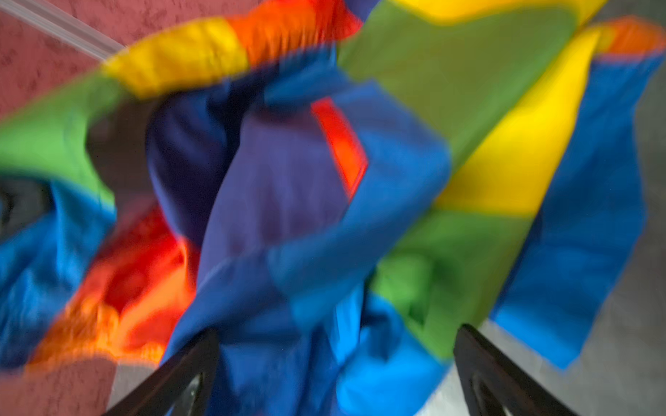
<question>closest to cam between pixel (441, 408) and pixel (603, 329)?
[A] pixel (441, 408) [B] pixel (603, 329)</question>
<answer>[B] pixel (603, 329)</answer>
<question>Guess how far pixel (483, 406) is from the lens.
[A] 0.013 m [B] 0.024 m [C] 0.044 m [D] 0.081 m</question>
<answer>[D] 0.081 m</answer>
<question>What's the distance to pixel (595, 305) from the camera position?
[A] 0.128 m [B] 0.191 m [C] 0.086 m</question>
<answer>[A] 0.128 m</answer>
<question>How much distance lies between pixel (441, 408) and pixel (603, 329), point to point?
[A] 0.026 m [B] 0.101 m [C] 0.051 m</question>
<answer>[B] 0.101 m</answer>
